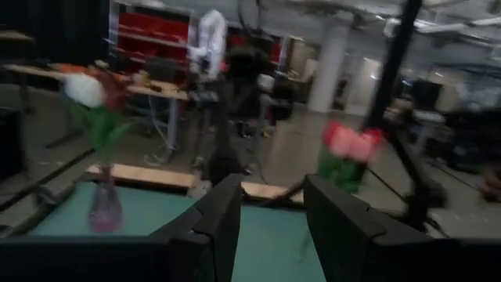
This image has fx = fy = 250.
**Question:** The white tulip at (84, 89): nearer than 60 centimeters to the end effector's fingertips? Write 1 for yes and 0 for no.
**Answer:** 1

